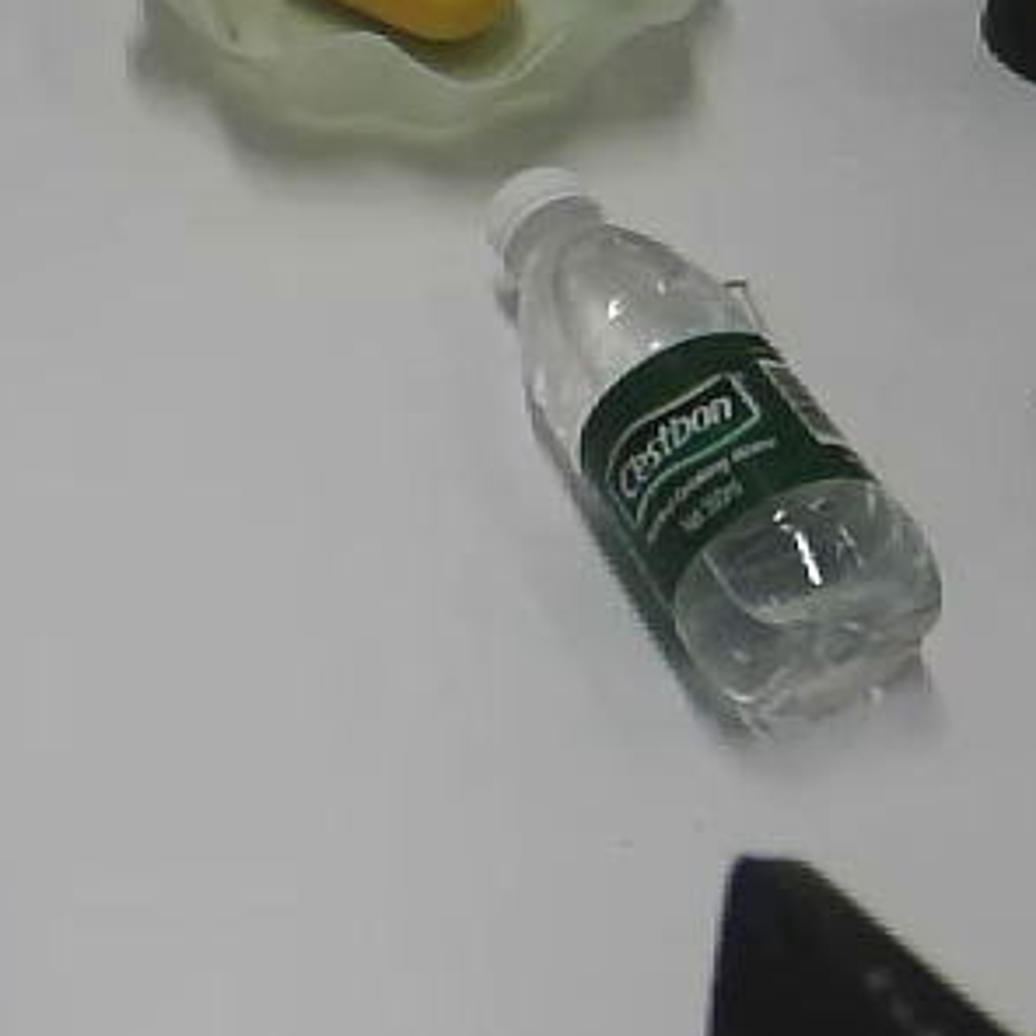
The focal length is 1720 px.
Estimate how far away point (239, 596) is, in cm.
45.0
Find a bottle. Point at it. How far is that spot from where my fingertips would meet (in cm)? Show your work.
Where the fingertips would meet: at (336, 1030), depth: about 12.0 cm
Bottle: at (799, 582), depth: about 38.8 cm
Ahead = object depth - fingertip depth = 38.8 - 12.0 = 26.8 cm
Right of the fingertips: about 11.0 cm
Down from the fingertips: about -2.2 cm
Distance = sqrt(ahead^2 + right^2 + down^2) = sqrt(26.8^2 + 11.0^2 + (-2.2)^2) = 29.1 cm
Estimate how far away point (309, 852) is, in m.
0.398
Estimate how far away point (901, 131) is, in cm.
56.8
